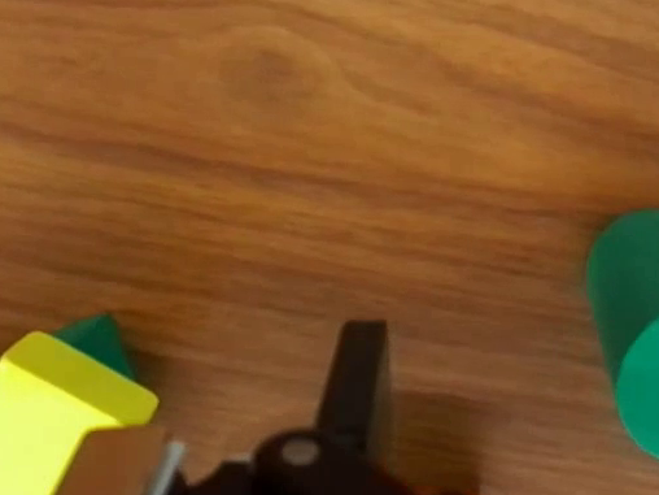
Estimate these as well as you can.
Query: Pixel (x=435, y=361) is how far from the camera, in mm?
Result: 222 millimetres
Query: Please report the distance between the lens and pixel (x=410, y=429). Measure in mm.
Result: 228 millimetres
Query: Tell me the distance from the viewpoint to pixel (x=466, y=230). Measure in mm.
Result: 211 millimetres
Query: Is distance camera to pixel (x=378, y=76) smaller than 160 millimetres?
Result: no
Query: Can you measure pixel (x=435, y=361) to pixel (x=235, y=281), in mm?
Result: 50 millimetres
